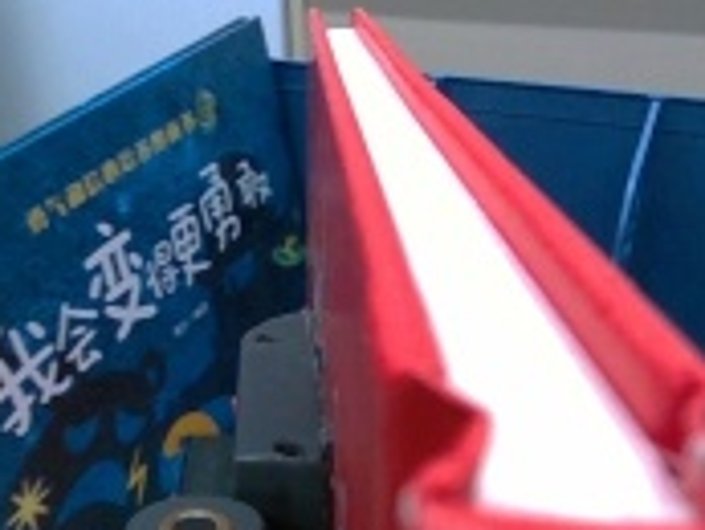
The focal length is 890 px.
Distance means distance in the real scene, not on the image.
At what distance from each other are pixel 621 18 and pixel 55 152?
126.9 centimetres

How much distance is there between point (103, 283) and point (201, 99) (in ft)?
0.278

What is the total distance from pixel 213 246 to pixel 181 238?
2.1 centimetres

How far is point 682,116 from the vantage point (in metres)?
0.335

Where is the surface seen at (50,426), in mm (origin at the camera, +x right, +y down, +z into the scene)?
(-96, 51, 271)

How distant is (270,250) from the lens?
38.6 centimetres

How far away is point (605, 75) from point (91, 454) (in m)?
1.298

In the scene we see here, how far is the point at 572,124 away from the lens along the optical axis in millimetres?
351

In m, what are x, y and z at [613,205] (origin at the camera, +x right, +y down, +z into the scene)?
(0.102, -0.023, 0.360)

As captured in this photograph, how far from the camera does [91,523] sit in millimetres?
291

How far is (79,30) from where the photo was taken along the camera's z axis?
5.594 feet

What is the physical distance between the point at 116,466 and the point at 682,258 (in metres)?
0.232

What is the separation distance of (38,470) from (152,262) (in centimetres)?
8.4

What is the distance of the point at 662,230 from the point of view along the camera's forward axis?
14.09 inches

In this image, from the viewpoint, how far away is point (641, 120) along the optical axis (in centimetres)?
34.2

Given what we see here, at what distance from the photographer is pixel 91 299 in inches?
11.23

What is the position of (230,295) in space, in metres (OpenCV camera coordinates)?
(-0.050, 0.013, 0.358)

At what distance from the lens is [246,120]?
363mm
